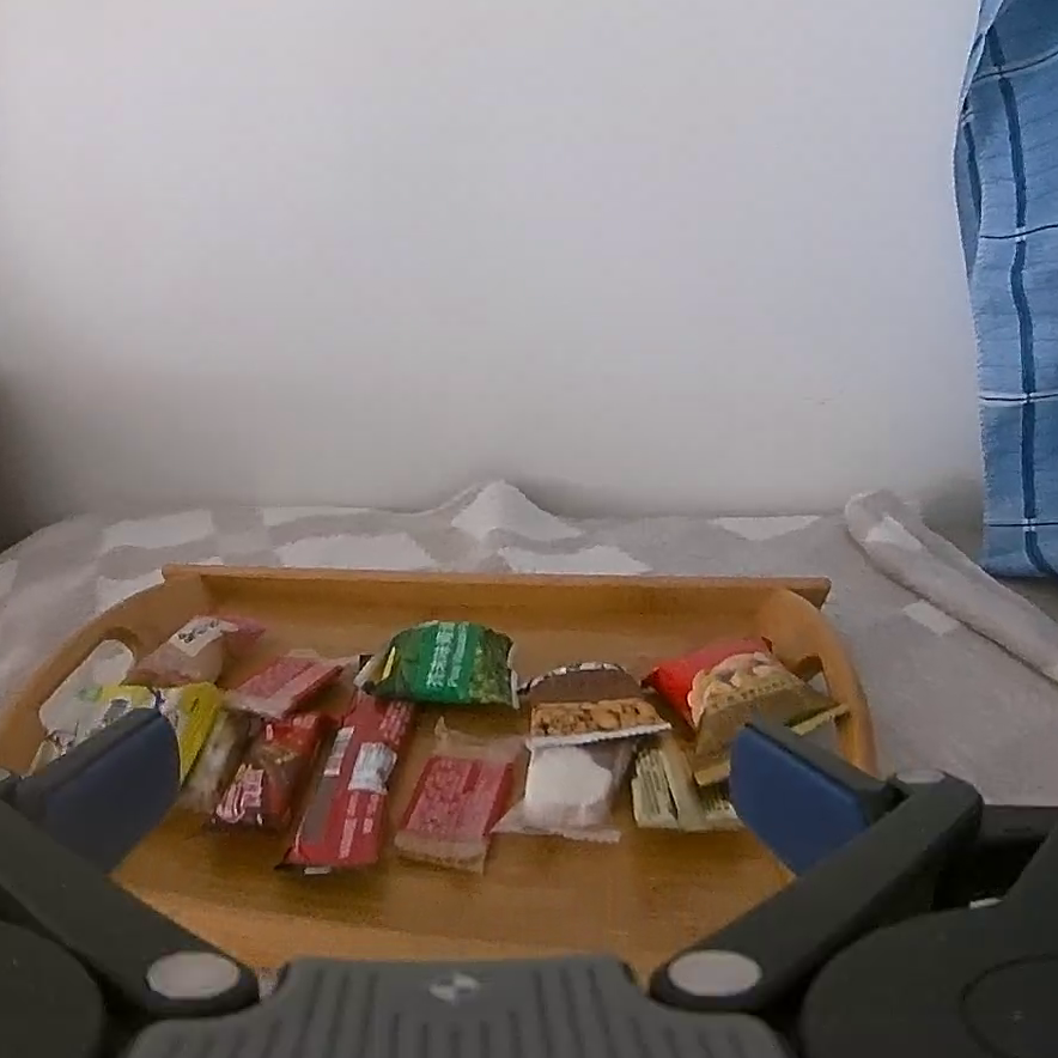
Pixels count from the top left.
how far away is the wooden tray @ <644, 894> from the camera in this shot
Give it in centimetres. 28.1 cm
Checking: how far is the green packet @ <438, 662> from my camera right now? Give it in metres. 0.389 m
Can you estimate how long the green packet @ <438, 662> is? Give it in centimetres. 6.2 cm
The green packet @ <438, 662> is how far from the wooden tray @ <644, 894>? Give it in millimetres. 145 mm
